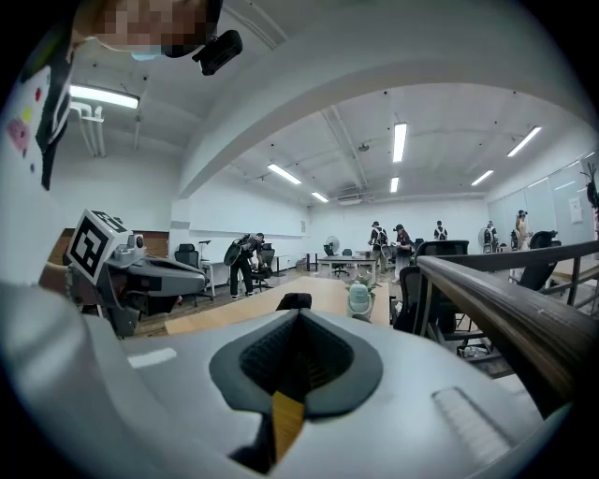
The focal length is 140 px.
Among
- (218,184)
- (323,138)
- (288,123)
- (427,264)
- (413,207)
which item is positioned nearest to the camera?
(427,264)

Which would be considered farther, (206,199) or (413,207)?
(413,207)

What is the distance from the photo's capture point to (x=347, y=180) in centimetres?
497.1

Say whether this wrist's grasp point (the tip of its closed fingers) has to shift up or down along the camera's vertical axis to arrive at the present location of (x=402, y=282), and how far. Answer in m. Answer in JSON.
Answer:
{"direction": "down", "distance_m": 0.208}

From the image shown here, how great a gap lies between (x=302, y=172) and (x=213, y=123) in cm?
315.8

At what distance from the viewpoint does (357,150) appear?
3398mm

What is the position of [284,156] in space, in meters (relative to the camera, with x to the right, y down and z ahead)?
(-0.395, -2.206, 3.476)

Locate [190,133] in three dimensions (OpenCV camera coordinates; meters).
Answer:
(-2.186, -2.111, 2.005)

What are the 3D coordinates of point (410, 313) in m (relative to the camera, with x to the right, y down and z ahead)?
(0.779, 0.531, 0.774)

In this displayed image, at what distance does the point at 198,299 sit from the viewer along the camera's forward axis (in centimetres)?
247.7

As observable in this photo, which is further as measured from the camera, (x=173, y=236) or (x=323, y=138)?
(x=323, y=138)

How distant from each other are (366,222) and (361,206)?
2.342 feet

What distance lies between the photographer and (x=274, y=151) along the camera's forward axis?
319.0 centimetres

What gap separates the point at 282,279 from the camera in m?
4.434

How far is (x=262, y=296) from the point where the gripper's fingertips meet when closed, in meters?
0.923

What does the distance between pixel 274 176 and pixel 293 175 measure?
3.354ft

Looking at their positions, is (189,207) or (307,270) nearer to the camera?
(189,207)

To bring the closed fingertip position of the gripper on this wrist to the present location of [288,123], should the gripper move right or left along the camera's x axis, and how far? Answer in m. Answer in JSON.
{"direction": "left", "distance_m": 0.091}

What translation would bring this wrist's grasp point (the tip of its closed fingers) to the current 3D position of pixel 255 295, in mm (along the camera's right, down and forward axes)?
(-302, 348, 831)

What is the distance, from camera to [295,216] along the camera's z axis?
5.877 metres

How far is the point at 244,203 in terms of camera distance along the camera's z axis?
3942 millimetres

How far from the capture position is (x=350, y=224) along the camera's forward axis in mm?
5894

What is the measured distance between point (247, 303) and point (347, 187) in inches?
232.78

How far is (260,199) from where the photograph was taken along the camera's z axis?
4425mm

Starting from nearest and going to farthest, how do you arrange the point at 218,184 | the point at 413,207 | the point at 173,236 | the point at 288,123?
the point at 288,123, the point at 173,236, the point at 218,184, the point at 413,207

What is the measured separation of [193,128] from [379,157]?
4.846m

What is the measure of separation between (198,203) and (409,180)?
23.181 feet
